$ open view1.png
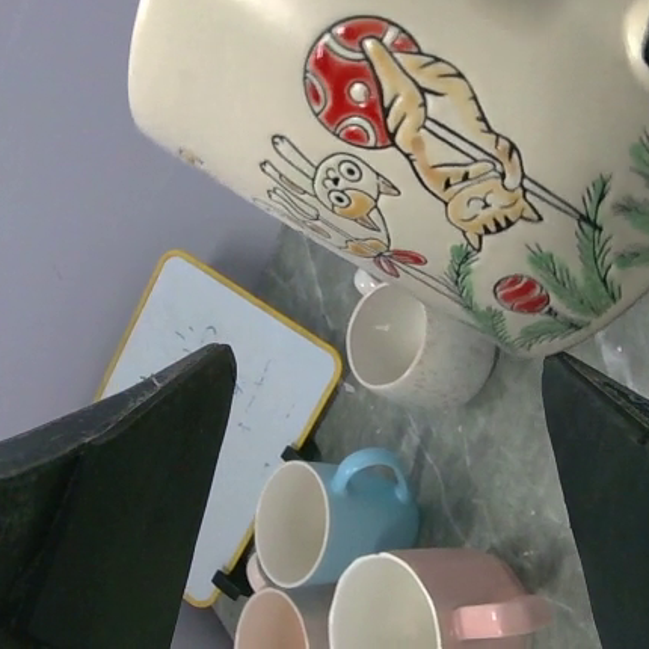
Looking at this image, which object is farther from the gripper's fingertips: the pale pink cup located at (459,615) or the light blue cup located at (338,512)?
The light blue cup.
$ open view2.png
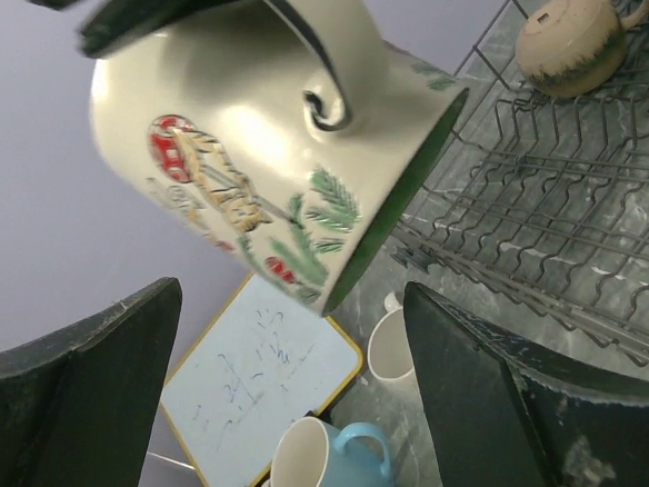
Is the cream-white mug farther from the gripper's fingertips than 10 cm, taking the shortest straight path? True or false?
False.
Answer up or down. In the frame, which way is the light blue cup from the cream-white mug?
Down.
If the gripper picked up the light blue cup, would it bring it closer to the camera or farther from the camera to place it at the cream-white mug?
Closer.
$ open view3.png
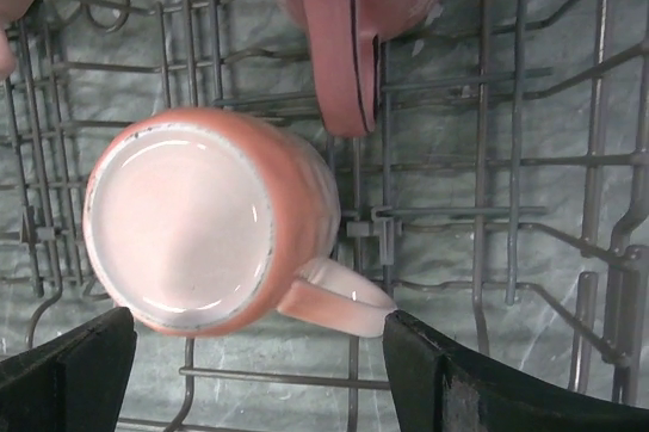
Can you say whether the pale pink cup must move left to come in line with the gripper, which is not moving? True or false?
False.
